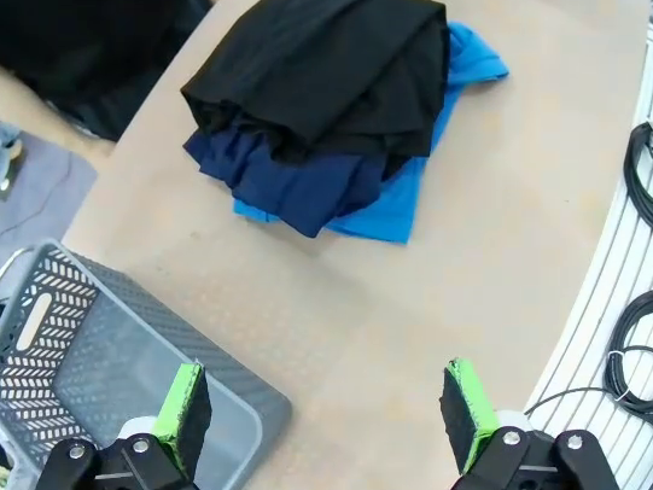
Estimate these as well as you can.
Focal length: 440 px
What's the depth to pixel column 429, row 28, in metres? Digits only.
0.38

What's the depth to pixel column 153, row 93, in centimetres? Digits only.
55

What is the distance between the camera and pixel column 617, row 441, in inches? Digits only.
18

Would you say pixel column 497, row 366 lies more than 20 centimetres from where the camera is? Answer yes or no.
yes

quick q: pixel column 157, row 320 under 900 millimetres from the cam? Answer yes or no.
yes

